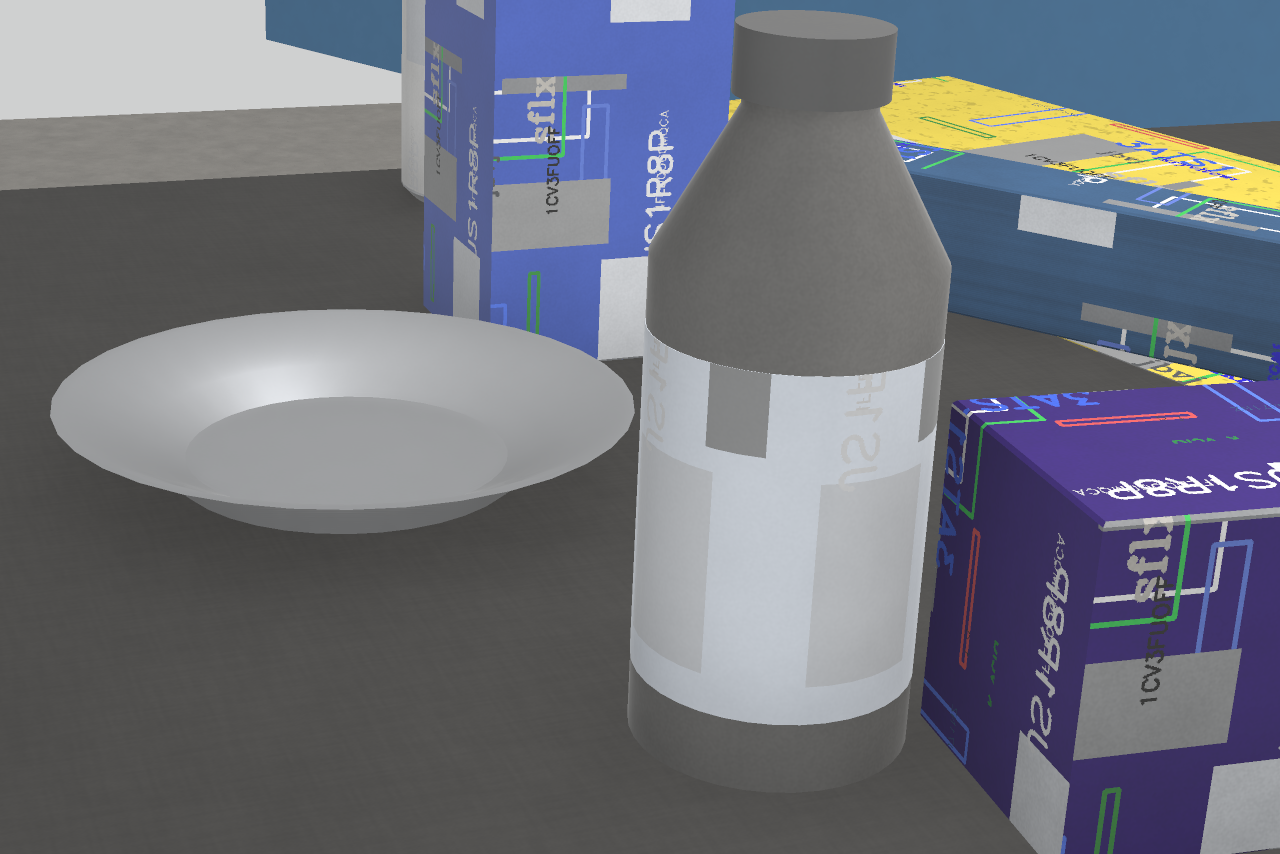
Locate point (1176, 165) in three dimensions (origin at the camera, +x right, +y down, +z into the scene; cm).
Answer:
(23.6, -11.5, 92.9)

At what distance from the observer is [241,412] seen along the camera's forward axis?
1.919 ft

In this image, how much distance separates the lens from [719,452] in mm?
392

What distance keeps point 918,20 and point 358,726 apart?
4179 millimetres

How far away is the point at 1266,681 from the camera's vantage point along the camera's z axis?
0.386 meters

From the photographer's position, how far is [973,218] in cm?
69.7

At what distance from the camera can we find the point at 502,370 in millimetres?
601

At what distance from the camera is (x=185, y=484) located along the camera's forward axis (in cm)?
51.8

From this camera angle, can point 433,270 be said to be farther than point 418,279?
No

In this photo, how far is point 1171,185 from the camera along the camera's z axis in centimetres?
89.4

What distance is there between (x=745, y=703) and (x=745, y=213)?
9.5 centimetres

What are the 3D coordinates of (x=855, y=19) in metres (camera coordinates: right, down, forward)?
(0.040, -0.076, 0.396)

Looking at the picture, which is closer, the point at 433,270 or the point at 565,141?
the point at 565,141

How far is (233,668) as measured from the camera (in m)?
0.452

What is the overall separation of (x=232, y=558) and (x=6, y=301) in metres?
0.218

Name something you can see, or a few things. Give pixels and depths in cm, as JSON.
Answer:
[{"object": "bottle", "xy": [788, 425], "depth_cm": 38.6}]

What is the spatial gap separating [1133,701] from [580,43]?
11.86 inches

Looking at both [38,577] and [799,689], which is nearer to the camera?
[799,689]
